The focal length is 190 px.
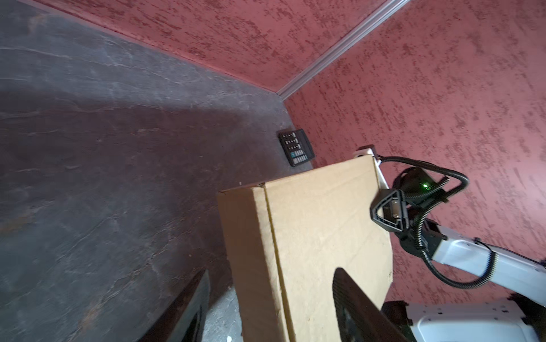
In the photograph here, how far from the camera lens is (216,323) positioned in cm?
26.3

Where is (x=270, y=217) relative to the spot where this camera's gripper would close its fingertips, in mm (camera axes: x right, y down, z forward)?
(1, -21, 35)

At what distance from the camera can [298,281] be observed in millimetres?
141

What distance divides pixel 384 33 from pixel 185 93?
2.300 ft

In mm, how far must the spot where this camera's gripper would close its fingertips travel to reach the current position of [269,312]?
51

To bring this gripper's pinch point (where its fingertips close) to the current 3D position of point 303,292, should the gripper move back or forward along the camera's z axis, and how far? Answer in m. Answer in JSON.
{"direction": "forward", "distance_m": 0.050}

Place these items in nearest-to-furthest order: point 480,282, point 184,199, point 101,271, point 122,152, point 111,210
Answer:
point 101,271 < point 111,210 < point 122,152 < point 184,199 < point 480,282

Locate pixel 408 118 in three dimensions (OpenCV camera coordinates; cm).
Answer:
(48.1, -16.5, 66.9)

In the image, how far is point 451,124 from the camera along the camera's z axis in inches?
24.31

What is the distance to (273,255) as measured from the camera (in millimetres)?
127

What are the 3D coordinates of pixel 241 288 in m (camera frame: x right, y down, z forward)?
(-0.021, 0.082, 0.141)

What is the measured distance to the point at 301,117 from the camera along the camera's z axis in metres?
0.854

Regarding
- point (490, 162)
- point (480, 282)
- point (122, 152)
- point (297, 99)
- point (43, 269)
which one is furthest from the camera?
point (297, 99)

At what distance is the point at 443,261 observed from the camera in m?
0.362

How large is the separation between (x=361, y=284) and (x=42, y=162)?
371mm

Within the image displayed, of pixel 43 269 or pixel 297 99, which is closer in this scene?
pixel 43 269

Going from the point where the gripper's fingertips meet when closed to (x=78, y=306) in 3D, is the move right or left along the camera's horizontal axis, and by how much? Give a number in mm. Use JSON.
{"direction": "left", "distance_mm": 176}

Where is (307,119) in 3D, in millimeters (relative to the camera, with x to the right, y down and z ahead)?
(159, -204, 842)

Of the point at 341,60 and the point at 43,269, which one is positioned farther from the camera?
the point at 341,60

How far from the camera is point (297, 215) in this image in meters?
0.151

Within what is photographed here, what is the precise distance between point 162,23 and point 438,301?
3.714ft

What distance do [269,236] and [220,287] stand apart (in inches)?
8.52

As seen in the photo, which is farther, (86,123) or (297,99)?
(297,99)

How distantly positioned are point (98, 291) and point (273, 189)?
8.09 inches

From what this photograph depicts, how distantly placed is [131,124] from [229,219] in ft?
0.794

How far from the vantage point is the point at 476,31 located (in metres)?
0.563

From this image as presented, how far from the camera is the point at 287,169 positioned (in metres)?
0.611
